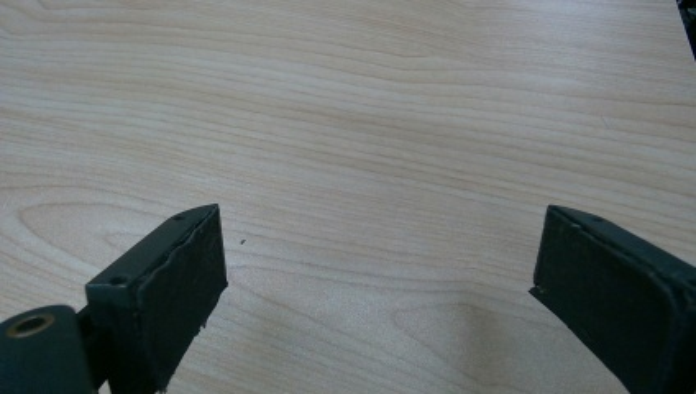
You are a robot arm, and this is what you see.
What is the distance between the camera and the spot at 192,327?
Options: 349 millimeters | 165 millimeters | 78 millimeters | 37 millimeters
78 millimeters
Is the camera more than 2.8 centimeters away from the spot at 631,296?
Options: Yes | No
Yes
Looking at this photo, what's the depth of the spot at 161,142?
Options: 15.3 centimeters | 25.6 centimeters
15.3 centimeters
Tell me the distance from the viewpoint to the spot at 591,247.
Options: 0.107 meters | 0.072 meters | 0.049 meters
0.072 meters
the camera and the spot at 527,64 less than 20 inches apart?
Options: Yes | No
Yes
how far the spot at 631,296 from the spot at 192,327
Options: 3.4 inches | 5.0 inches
3.4 inches
